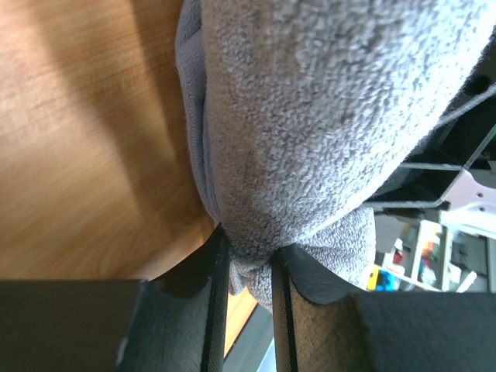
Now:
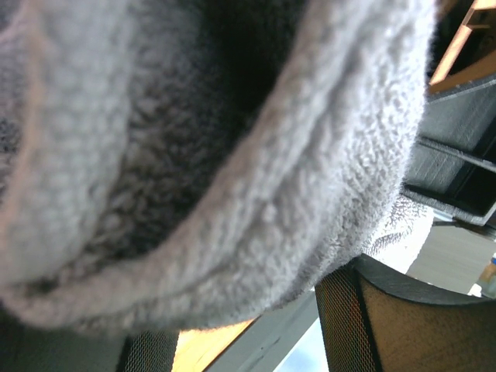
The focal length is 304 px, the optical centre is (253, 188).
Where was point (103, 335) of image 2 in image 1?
on the gripper
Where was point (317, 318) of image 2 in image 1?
[273, 338]
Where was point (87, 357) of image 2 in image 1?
on the gripper
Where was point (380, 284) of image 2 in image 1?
on the gripper
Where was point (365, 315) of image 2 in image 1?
on the gripper
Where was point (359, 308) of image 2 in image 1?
on the gripper
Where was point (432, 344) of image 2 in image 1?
on the gripper
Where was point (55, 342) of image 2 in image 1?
on the gripper
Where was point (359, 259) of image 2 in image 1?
on the gripper
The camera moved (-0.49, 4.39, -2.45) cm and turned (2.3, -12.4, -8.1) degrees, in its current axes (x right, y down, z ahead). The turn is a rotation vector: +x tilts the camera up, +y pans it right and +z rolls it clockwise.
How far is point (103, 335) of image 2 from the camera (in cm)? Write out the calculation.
In image 1: it moves with the camera, so can't triangulate
Depth ≈ 5.8 cm
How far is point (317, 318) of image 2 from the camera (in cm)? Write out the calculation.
In image 1: (273, 338)
Lens distortion: small
With the camera's turn undone = (273, 338) rotated by (-2.3, 12.4, 8.1) degrees = (318, 365)
Disparity in y = 365 − 318 = 47 px
Pixels from centre = 365 − 188 = 177 px
Depth = (focal length × move down − pixels from centre × move ahead) ÷ disparity = (304 × 4.39 − 177 × (-2.45)) ÷ 47 = (1334.56 − (-433.65)) ÷ 47 = 1768.21 ÷ 47 = 37.6 cm
